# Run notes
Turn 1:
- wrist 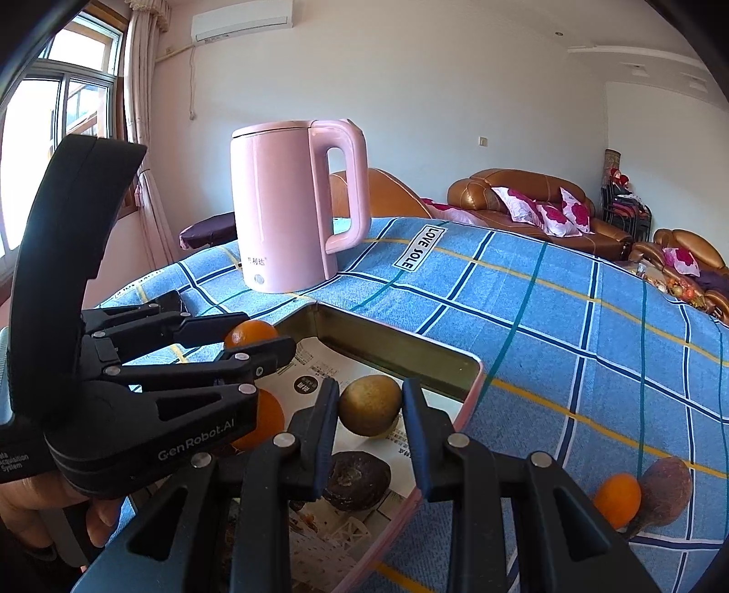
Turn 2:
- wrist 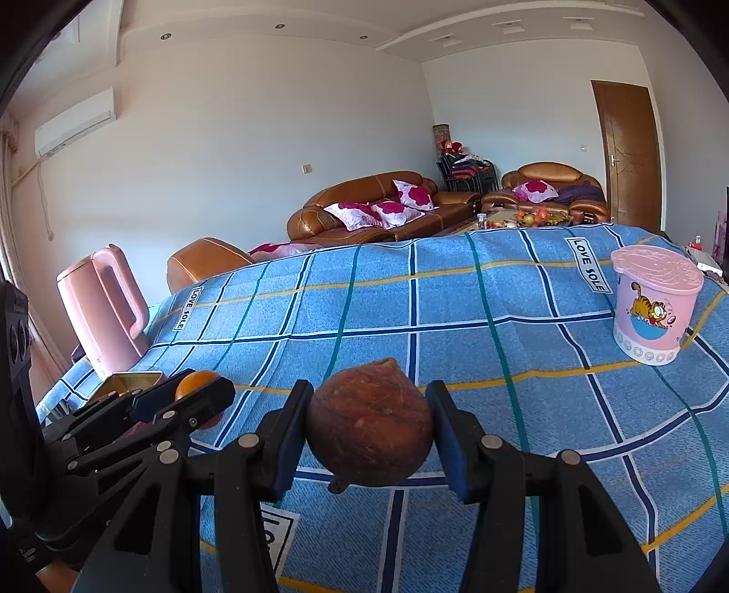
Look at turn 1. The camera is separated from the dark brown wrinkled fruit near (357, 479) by 12 cm.
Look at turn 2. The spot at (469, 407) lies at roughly 18 cm from the camera.
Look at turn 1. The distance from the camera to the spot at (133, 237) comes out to 135 cm.
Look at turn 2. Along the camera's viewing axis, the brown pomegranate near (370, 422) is 9 cm out.
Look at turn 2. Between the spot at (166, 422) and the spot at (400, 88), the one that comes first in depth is the spot at (166, 422).
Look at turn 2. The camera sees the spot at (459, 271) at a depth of 32 cm.
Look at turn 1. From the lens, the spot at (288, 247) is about 32 cm away.
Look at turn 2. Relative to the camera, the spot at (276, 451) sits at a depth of 7 cm.
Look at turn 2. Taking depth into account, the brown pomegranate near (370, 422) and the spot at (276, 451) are 3 cm apart.
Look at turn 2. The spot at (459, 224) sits 275 cm from the camera.
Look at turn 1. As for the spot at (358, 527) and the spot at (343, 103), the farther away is the spot at (343, 103).
